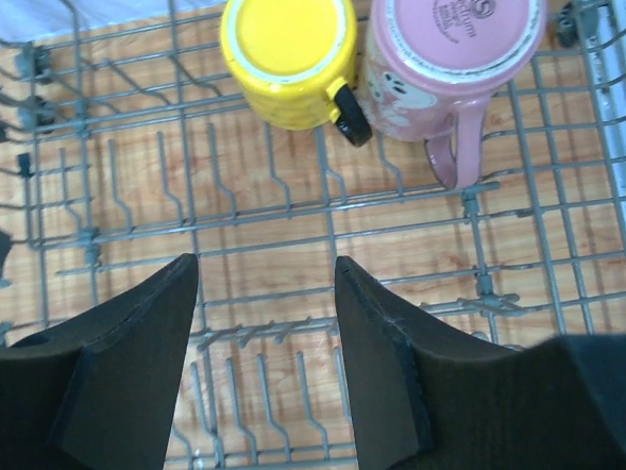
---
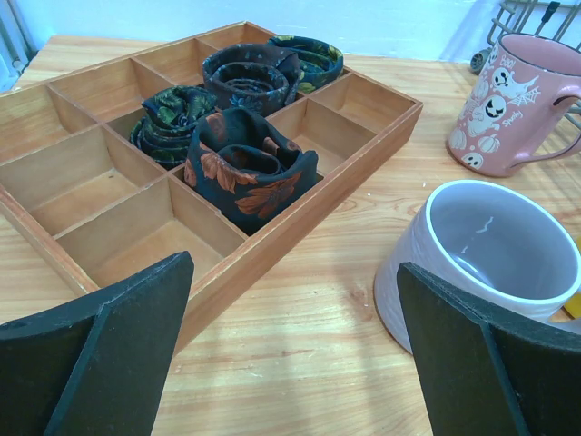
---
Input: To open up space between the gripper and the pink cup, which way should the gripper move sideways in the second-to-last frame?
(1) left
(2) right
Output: 1
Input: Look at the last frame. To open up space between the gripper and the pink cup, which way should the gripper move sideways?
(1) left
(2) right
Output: 1
